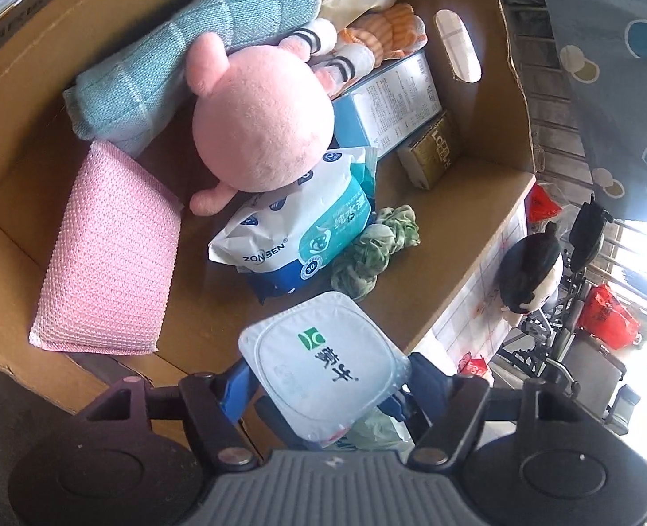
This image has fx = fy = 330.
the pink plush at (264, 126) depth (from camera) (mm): 162
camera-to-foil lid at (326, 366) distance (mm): 121
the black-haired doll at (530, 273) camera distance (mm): 482
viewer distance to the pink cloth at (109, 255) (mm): 139
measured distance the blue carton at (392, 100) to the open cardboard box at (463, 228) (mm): 135
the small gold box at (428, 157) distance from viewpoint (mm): 313
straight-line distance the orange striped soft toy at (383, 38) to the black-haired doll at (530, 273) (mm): 441
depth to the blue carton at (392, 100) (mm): 274
